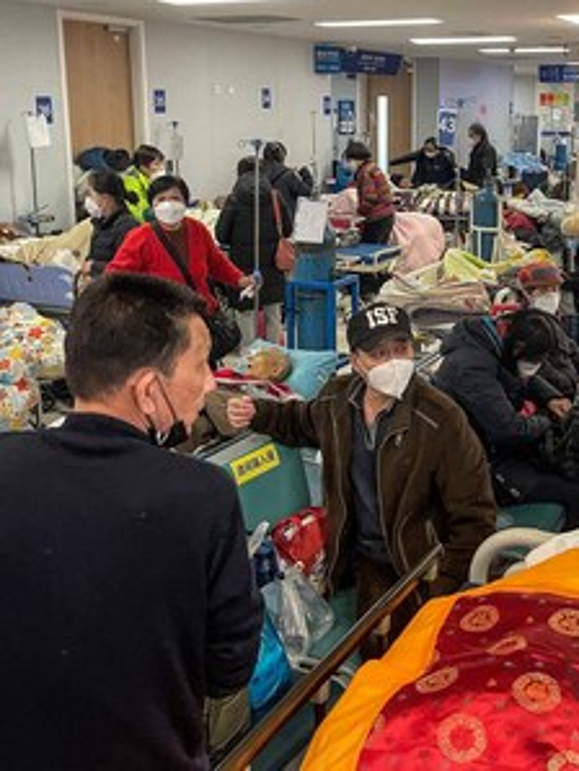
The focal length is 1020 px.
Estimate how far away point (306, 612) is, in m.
3.01
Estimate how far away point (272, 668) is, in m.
2.62
